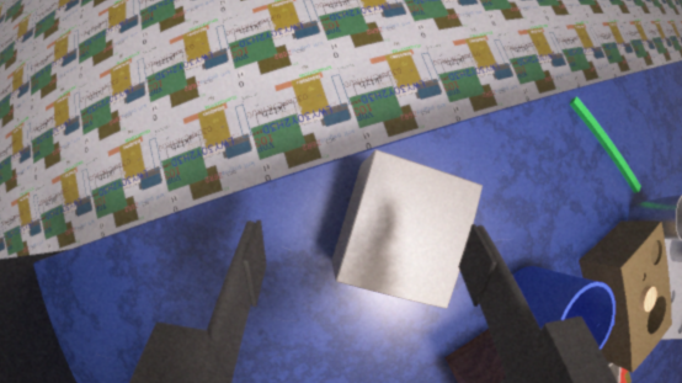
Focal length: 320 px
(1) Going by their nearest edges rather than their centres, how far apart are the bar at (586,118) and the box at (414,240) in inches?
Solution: 8 inches.
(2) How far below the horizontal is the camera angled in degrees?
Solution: 86°.
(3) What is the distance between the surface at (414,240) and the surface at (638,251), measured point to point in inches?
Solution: 10 inches.
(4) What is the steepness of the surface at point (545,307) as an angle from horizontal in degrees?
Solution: 90°.
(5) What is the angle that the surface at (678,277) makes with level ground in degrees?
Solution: 1°.
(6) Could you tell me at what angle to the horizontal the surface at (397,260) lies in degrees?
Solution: 0°.
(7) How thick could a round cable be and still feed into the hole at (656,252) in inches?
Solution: 1 inch.
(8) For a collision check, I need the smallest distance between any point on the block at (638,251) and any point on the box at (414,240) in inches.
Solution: 8 inches.
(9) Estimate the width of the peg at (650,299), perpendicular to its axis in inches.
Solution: 1 inch.
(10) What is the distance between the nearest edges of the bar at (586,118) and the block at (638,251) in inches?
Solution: 2 inches.
